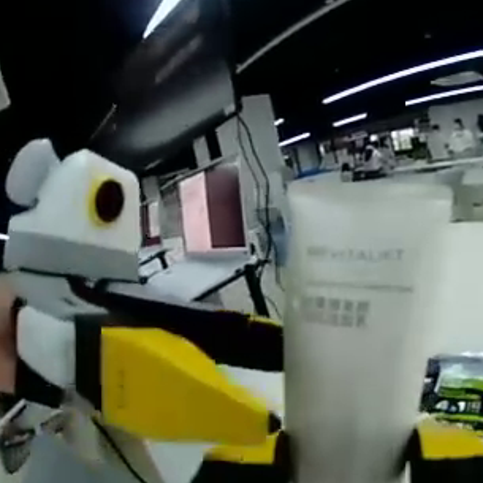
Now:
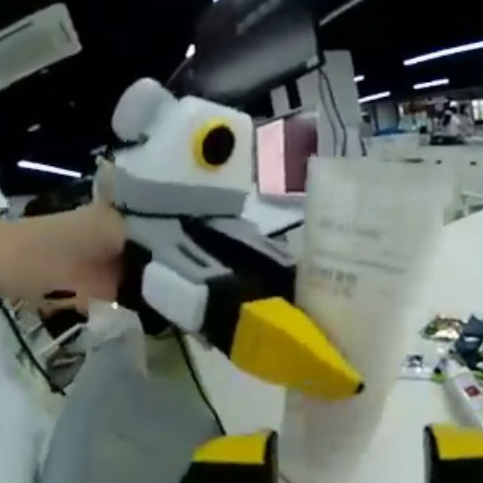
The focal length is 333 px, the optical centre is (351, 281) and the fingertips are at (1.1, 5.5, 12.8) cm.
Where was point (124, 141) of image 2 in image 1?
[19, 206]
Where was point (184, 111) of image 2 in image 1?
[73, 169]
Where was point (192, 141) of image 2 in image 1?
[83, 199]
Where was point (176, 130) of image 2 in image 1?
[66, 189]
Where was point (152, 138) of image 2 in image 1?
[43, 200]
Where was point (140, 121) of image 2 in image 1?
[32, 183]
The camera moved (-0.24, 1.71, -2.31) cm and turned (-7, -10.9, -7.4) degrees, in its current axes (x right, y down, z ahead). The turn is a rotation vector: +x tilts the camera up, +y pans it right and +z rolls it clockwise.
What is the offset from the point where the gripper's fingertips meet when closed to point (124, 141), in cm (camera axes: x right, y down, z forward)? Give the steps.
Match in image 1: (19, 206)
Lens distortion: too large to triangulate
Estimated depth ≈ 14.0 cm
Right of the camera ≈ -12.5 cm
Down from the camera ≈ -7.7 cm
Offset = (right, down, depth) − fingertips = (-12.5, -7.7, 14.0) − (1.1, 5.5, 12.8) = (-13.6, -13.2, 1.2) cm
If I closed now, would that point be between the fingertips? no
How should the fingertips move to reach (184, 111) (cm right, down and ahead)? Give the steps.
Match in image 1: (73, 169)
Lens distortion: too large to triangulate
Estimated depth ≈ 13.6 cm
Right of the camera ≈ -8.4 cm
Down from the camera ≈ -8.6 cm
Offset = (right, down, depth) − fingertips = (-8.4, -8.6, 13.6) − (1.1, 5.5, 12.8) = (-9.5, -14.1, 0.8) cm
If I closed now, would that point be between the fingertips? no
